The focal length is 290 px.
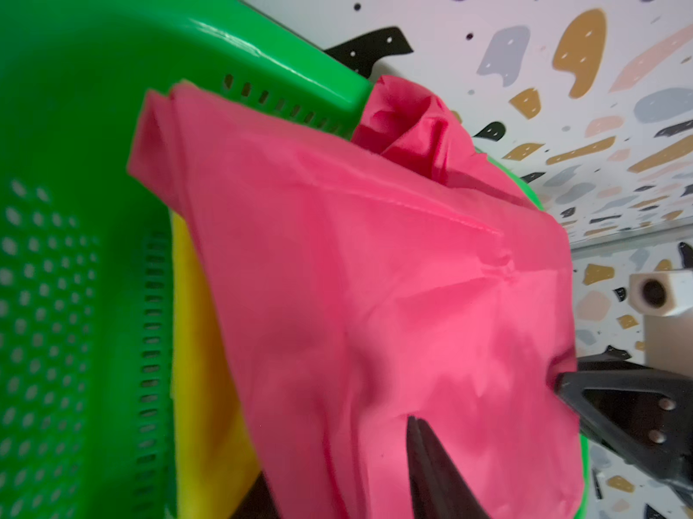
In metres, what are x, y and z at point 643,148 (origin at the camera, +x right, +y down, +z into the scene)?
(0.275, -0.097, 0.257)

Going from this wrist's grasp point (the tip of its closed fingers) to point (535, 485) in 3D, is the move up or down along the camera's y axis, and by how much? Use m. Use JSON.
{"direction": "down", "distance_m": 0.066}

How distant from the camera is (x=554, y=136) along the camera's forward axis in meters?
0.231

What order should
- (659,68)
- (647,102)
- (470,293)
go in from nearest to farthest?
(470,293) < (659,68) < (647,102)

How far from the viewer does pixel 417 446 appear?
0.077 m

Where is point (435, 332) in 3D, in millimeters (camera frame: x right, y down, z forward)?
(35, 27, 113)

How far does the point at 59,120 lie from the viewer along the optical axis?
10.5 centimetres

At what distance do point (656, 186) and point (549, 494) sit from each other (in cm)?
37.8

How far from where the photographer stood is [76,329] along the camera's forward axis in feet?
0.438

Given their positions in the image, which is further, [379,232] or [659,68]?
[659,68]

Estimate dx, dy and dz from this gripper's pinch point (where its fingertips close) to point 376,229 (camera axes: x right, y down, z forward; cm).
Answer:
(0.5, -6.2, 0.5)

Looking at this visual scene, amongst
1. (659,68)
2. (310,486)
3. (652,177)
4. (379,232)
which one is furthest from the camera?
(652,177)

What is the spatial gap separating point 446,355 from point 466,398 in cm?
2.7

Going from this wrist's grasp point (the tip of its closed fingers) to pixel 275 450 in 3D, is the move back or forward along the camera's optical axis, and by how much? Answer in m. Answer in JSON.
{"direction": "back", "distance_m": 0.031}

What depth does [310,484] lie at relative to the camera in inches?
2.44

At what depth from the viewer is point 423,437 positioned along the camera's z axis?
8.0cm

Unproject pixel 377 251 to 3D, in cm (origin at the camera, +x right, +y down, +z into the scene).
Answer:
(1.1, -0.2, 9.8)

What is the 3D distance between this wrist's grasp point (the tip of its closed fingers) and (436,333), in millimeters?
44

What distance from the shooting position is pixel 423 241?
0.113 m

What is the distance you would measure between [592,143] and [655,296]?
5.02 inches

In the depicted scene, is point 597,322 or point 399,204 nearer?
point 399,204

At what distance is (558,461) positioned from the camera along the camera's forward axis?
172mm

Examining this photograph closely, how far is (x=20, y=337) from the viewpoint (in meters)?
0.111

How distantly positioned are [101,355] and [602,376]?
28.3 centimetres

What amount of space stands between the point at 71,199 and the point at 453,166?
17.4cm

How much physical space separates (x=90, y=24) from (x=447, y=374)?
6.34 inches
